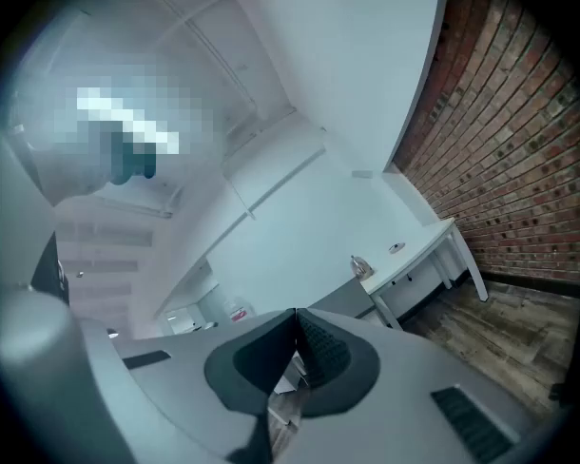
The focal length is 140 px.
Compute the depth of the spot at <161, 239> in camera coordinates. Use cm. 255.5
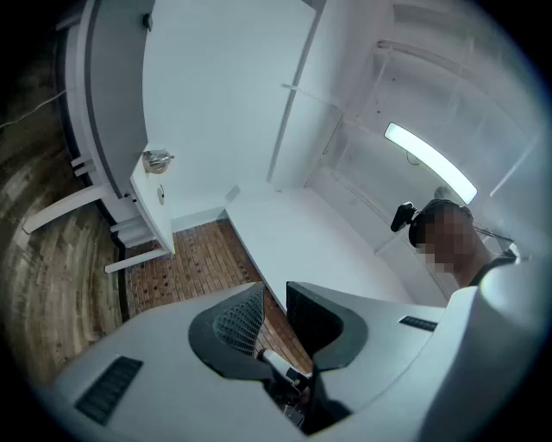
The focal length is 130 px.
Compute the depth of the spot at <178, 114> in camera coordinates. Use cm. 71.9
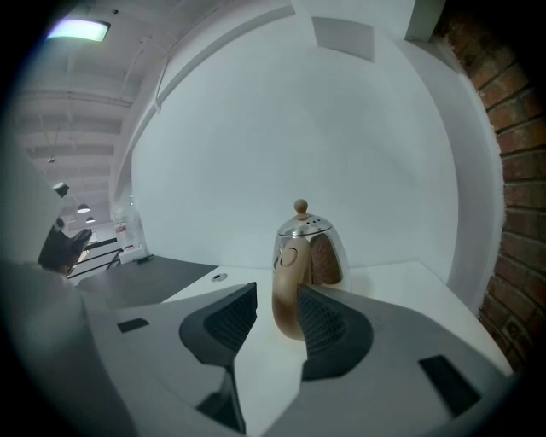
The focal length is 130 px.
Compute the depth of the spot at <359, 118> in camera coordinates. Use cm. 27.8
